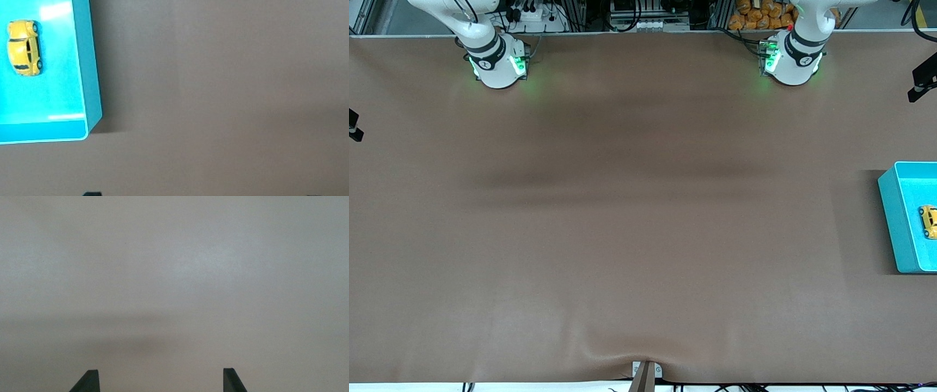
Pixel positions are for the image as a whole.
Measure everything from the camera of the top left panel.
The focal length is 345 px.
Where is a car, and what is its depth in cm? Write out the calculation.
Pixel: (23, 47)
Opposite edges: (21, 21), (25, 75)
Apparent span = sqrt((25 - 21)^2 + (75 - 21)^2) = 54 px
Real span ≈ 10.1 cm
Distance from the camera = focal length * real span / apparent span = 345 * 10.1 / 54 = 64.5 cm
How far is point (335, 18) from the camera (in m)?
0.65
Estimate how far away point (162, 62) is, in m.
0.66
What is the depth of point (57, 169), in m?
0.70
